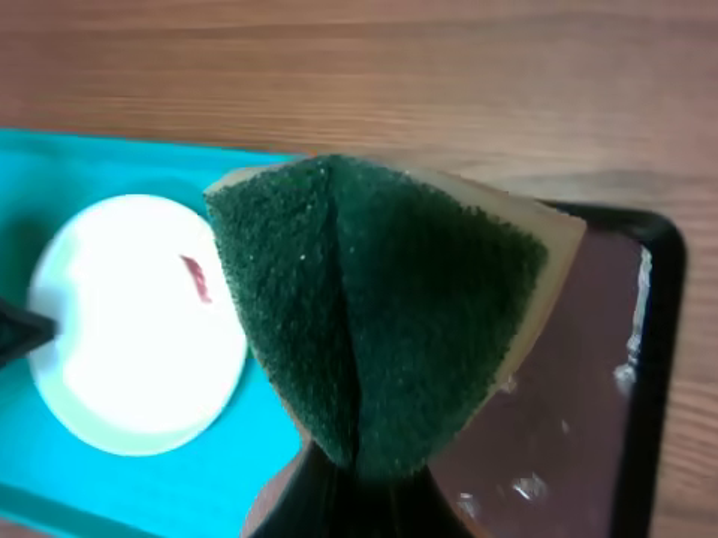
camera depth of the sponge at (380, 299):
2.7 inches
farther from lens, point (295, 109) or point (709, 459):
point (295, 109)
distance camera to point (483, 269):
2.7 inches
depth to point (673, 53):
11.4 inches
sensor-to-point (286, 438) distance:
13.3 inches
point (673, 53) → the sponge at (380, 299) length:
12.6 inches
point (3, 66) camera distance:
16.6 inches
